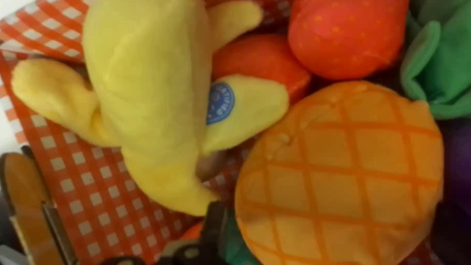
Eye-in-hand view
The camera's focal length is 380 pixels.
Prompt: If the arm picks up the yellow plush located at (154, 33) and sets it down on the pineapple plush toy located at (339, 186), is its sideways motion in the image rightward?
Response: yes

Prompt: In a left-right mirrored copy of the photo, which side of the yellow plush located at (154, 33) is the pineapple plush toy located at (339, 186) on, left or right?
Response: left

